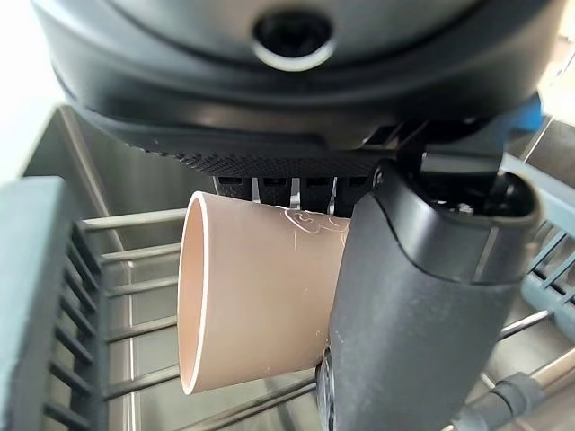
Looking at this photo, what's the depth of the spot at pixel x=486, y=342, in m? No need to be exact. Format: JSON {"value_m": 0.06}
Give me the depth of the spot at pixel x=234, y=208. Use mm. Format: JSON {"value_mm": 99}
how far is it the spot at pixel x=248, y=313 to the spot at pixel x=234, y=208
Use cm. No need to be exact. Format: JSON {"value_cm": 4}
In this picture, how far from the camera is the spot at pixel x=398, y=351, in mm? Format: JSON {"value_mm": 67}
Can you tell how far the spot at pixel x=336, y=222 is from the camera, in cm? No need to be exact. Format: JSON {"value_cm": 12}
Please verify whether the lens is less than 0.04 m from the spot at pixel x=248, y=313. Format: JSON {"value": false}
